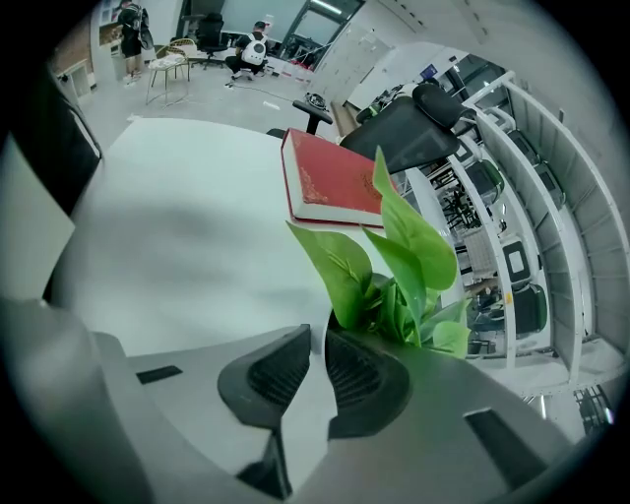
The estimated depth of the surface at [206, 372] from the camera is 109mm.
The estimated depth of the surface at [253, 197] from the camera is 197mm.
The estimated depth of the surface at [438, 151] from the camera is 379mm.
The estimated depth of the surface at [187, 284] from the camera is 128mm.
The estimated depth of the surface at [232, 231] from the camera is 170mm.
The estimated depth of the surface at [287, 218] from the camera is 216mm.
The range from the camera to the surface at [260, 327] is 158mm.
